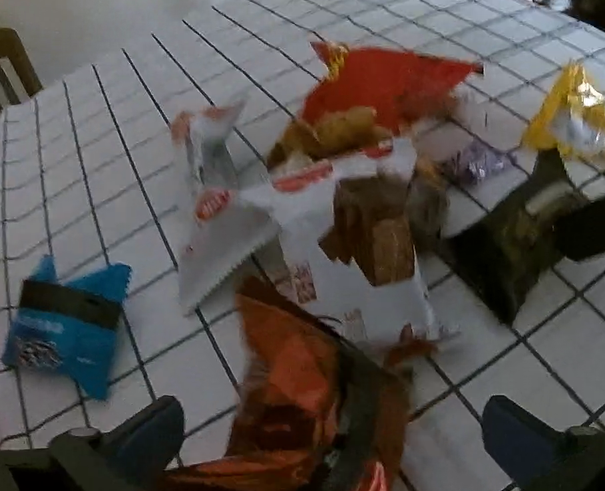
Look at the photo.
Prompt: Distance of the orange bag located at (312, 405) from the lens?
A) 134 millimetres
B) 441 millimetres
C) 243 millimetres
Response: A

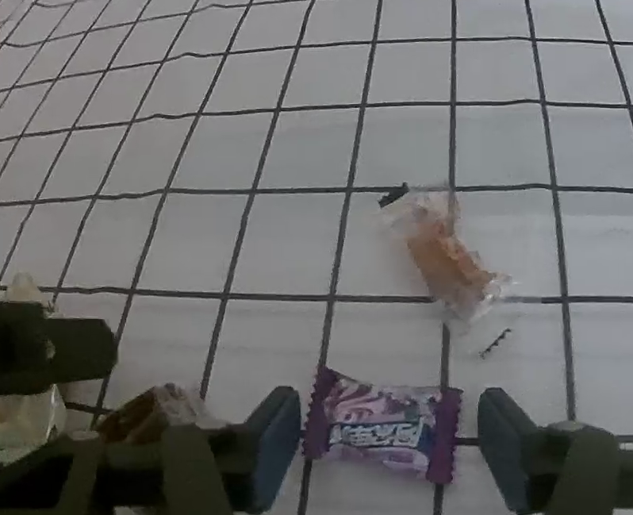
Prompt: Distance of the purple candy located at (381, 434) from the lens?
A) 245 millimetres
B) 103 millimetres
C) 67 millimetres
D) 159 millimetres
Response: D

